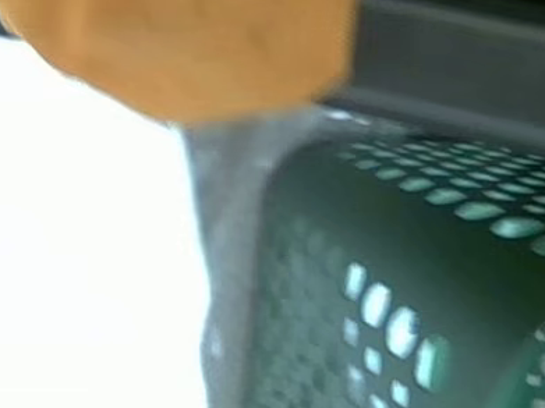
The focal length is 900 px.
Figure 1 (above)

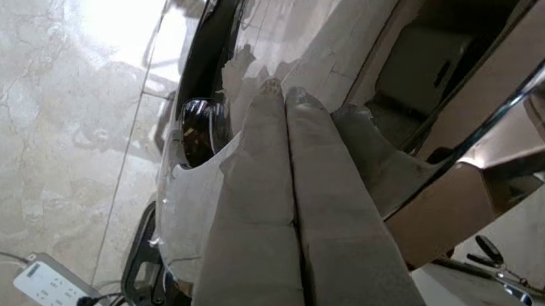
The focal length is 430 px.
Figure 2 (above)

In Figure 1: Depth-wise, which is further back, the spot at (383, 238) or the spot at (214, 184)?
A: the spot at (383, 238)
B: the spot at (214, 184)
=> B
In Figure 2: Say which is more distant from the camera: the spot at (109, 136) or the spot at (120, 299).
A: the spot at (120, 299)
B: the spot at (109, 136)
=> A
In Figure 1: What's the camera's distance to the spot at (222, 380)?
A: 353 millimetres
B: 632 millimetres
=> B
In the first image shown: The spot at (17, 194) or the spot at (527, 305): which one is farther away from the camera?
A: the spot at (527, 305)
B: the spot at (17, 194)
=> B
